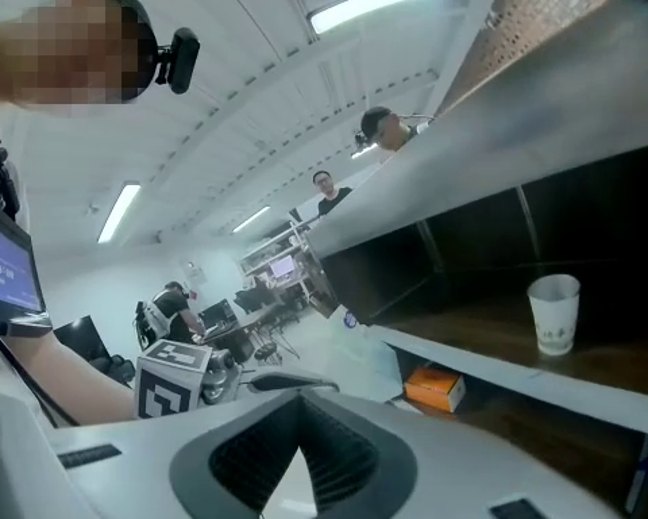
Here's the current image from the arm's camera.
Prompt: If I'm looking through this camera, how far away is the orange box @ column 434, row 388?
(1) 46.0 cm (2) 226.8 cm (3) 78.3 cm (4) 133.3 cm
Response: 1

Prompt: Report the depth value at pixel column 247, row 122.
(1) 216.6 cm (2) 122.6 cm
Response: 1

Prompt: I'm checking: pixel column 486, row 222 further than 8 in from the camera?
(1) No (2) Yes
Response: 2

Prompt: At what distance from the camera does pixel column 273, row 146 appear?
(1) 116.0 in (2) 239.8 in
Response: 1

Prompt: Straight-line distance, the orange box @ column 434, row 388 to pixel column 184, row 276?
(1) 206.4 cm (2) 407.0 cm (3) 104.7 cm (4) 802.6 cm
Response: 2

